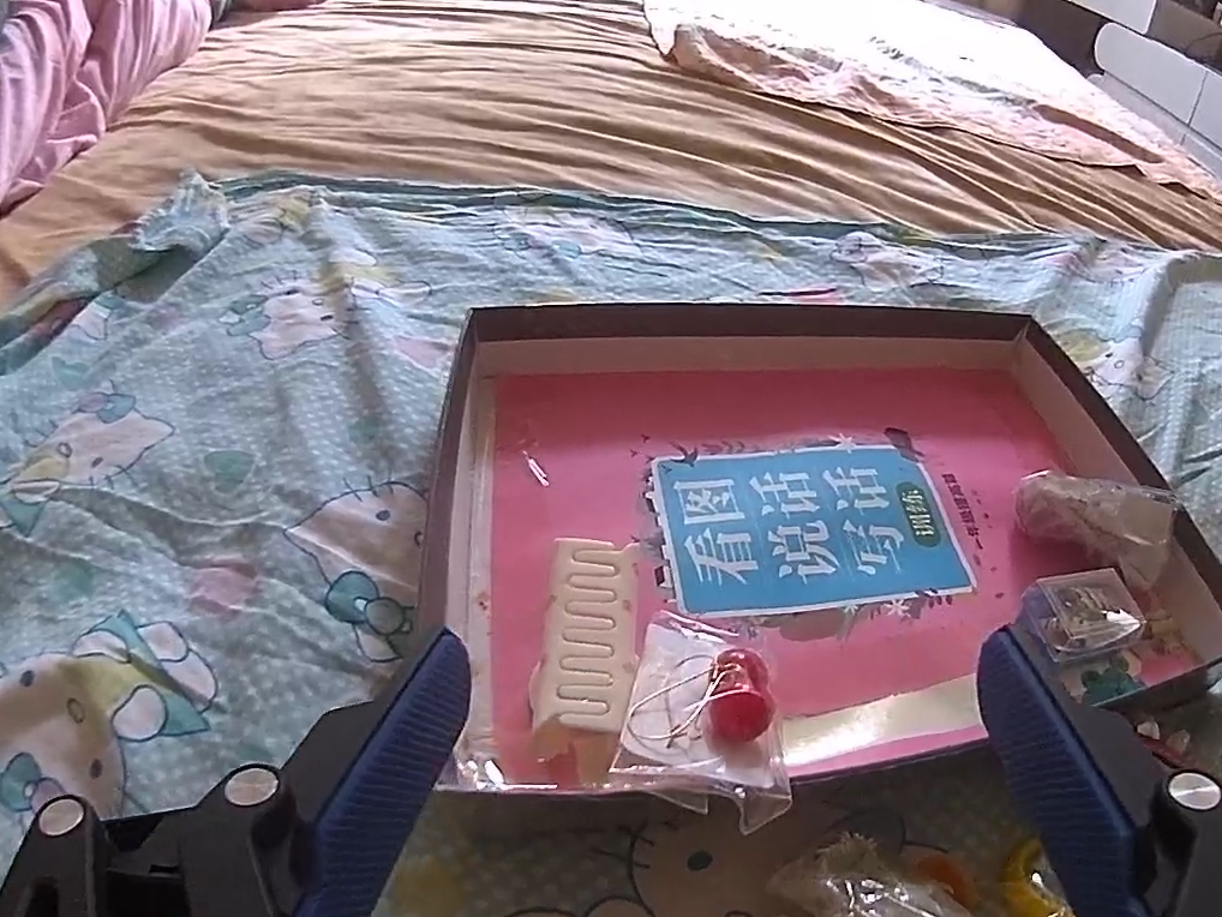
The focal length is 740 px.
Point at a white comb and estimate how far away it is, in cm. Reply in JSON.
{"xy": [583, 682], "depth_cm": 19.3}
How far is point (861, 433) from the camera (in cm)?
34.7
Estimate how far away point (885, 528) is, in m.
0.303
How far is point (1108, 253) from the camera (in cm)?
55.3
